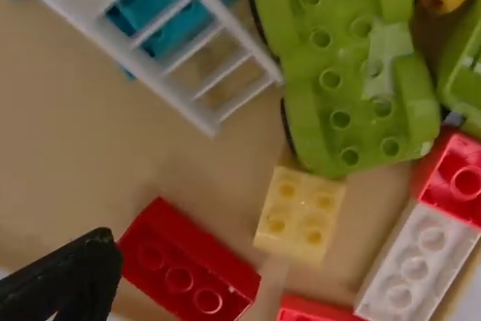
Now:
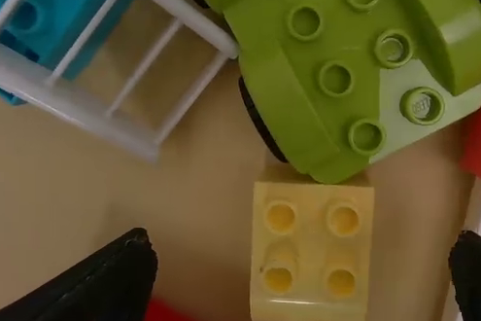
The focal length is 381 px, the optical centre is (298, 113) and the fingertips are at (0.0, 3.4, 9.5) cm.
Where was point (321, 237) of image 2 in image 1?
[307, 208]
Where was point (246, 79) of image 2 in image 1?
[285, 101]
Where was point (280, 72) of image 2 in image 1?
[307, 104]
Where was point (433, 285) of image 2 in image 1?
[368, 253]
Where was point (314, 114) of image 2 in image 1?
[321, 135]
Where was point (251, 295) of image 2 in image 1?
[257, 230]
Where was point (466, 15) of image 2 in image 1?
[428, 101]
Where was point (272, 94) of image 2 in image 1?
[299, 116]
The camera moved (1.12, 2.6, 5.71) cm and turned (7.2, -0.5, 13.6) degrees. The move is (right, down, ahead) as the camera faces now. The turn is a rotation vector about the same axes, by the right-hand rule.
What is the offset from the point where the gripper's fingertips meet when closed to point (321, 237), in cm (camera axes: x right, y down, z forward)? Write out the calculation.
Match in image 1: (307, 208)
Lens distortion: small
Corrected for the turn = (307, 208) rotated by (-7.2, 0.5, -13.6) degrees = (340, 255)
Shift in x = 340 - 321 = 19 px
Pixels from centre = 340 - 298 = 42 px
Depth = (focal length · move right - pixels from centre · move ahead) / shift = (381 · 1.12 - 42 · 5.71) / 19 = (426.72 - 239.82) / 19 = 186.9 / 19 = 9.8 cm
Right of the camera = (x - centre x) · depth / focal length = (321 - 298) · 9.8 / 381 = 0.6 cm
Down from the camera = (y - centre y) · depth / focal length = (237 - 113) · 9.8 / 381 = 3.2 cm
Offset = (right, down, depth) - fingertips = (0.6, 3.2, 9.8) - (0.0, 3.4, 9.5) = (0.6, -0.2, 0.3) cm
Between the fingers? yes
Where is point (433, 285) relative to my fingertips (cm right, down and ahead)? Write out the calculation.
Match in image 1: (368, 253)
Lens distortion: small, but the point shifts too little to triangulate reliably
Depth by eye ≈ 12.0 cm
Right of the camera = (x - centre x) · depth / focal length = (433 - 298) · 12.0 / 381 = 4.3 cm
Down from the camera = (y - centre y) · depth / focal length = (285 - 113) · 12.0 / 381 = 5.4 cm
Offset = (right, down, depth) - fingertips = (4.3, 5.4, 12.0) - (0.0, 3.4, 9.5) = (4.3, 2.0, 2.5) cm
Between the fingers? no
